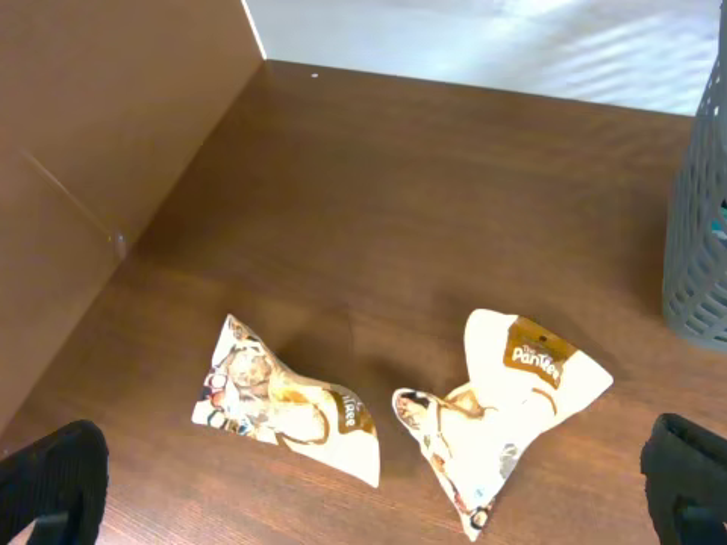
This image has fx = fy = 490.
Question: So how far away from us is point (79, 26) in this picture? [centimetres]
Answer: Its depth is about 56.6 cm.

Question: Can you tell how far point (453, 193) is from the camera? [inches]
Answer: 25.5 in or so.

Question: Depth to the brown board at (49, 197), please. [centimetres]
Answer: 57.9 cm.

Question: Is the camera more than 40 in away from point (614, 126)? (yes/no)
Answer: no

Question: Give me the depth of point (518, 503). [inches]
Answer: The depth is 17.7 in.

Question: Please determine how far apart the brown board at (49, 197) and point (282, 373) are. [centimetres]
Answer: Just about 34.3 cm.

